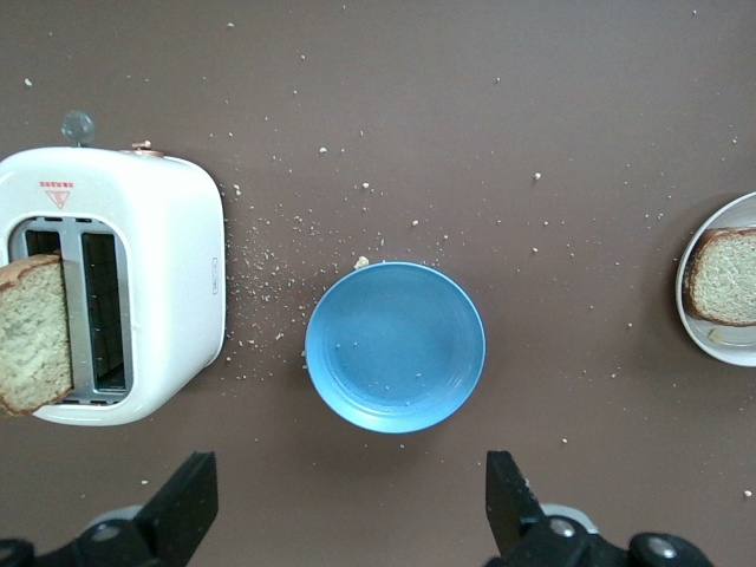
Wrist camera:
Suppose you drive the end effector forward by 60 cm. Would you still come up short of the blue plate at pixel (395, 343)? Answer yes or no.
No

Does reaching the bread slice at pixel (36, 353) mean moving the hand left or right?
My answer: left.

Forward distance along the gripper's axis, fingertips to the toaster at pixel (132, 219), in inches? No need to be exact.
7 in along the approach axis.

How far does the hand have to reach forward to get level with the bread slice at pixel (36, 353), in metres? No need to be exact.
That'd be 0.17 m.

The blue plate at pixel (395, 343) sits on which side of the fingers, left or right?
The blue plate at pixel (395, 343)? right.

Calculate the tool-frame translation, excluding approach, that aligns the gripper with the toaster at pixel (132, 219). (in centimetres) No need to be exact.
Move 17 cm left and 10 cm up.

